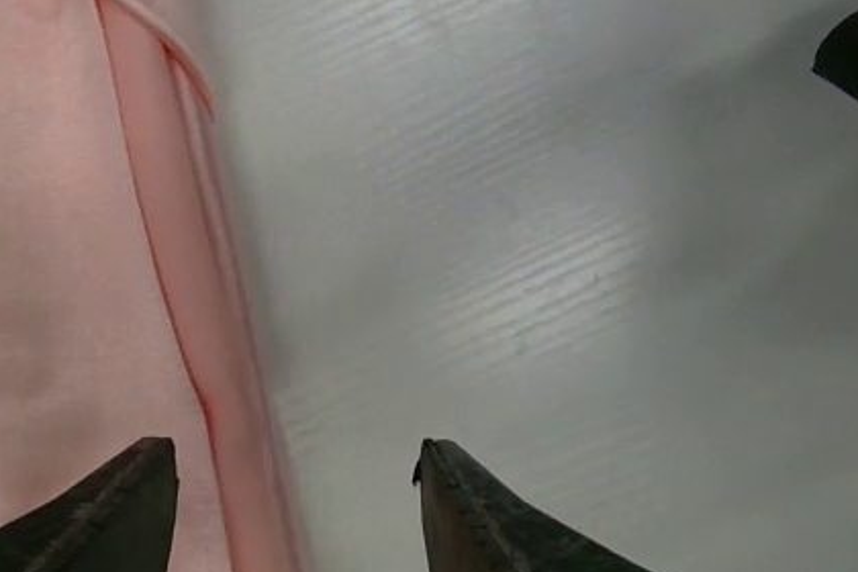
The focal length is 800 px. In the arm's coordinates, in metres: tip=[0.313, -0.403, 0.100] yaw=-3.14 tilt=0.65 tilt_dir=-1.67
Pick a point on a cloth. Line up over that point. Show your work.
Cloth: at (7, 19)
Where the gripper would land: (287, 353)
Gap right in the image ≈ -0.068 m
Gap up in the image ≈ 0.088 m
Image right, in the arm's axes = (cos(yaw), sin(yaw)) = (cos(-3.14), sin(-3.14)) = (-1.000, -0.002)
Image up, in the arm's axes = (-sin(yaw), cos(yaw)) = (0.002, -1.000)
Move = gap right × image right + gap up × image up = -0.068 × (-1.000, -0.002) + 0.088 × (0.002, -1.000) = (0.068, -0.088) m
Target = tip + move = (0.313, -0.403) + (0.068, -0.088) = (0.381, -0.491) m
Distance to move = √(0.068² + (-0.088)²) = 0.111 m
Already lined up (within 0.02 m)? 0.111 ≥ 0.02, so no
